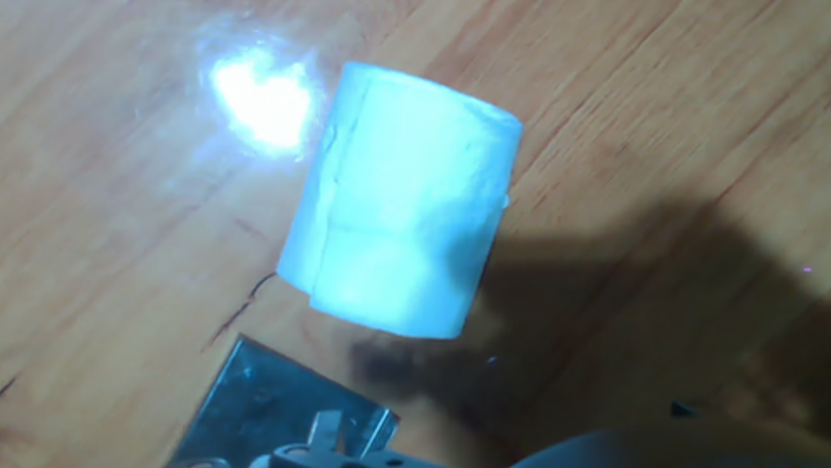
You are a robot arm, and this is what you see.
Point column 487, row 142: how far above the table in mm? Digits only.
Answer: 86
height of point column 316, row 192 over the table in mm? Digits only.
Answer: 75
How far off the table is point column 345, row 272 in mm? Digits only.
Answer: 92
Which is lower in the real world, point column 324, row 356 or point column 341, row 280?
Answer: point column 324, row 356
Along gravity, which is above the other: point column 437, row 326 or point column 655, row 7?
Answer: point column 437, row 326
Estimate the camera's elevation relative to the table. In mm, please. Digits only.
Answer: 419
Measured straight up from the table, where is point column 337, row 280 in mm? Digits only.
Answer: 91
